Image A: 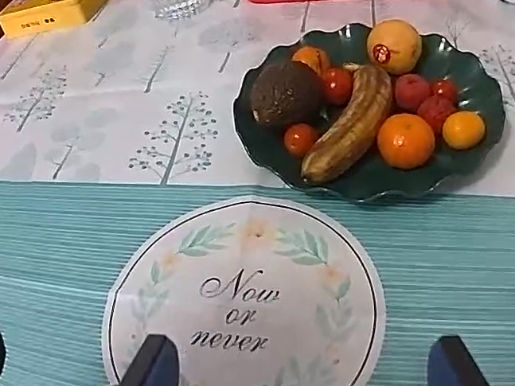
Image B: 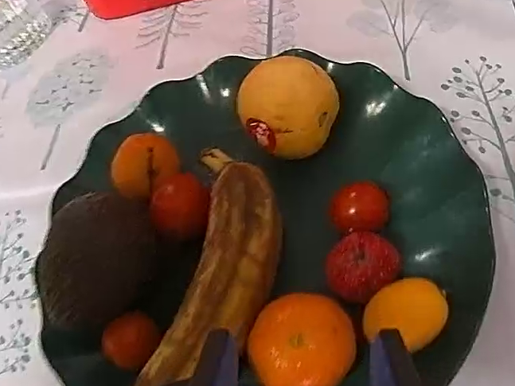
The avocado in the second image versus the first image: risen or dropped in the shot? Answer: dropped
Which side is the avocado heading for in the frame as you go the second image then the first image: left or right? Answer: right
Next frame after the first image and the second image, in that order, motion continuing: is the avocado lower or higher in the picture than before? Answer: lower
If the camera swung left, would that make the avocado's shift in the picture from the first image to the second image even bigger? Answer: no
